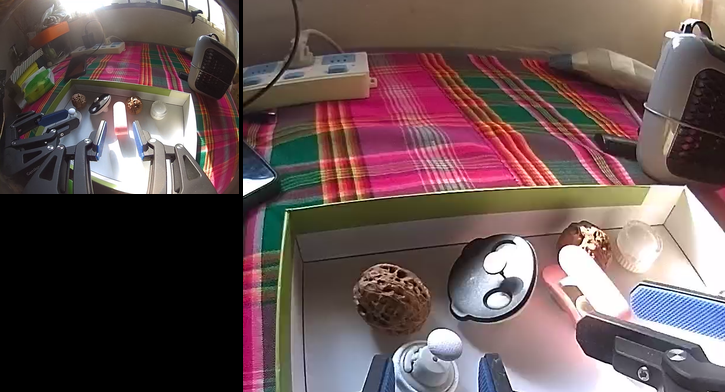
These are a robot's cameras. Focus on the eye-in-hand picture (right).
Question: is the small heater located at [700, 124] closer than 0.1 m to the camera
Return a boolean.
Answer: false

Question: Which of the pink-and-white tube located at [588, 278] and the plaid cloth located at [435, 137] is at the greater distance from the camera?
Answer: plaid cloth

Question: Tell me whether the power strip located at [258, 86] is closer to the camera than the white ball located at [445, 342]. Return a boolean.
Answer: false

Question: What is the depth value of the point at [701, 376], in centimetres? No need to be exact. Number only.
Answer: 8

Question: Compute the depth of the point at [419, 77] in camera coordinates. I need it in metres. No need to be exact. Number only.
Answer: 0.38

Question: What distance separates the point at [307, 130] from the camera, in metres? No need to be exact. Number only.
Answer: 0.26

